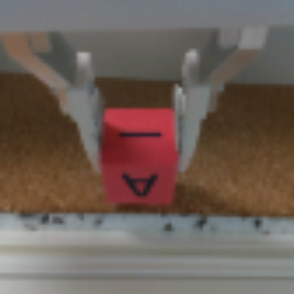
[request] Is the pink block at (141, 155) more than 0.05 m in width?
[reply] No
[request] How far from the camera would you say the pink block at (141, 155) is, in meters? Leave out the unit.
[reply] 0.170
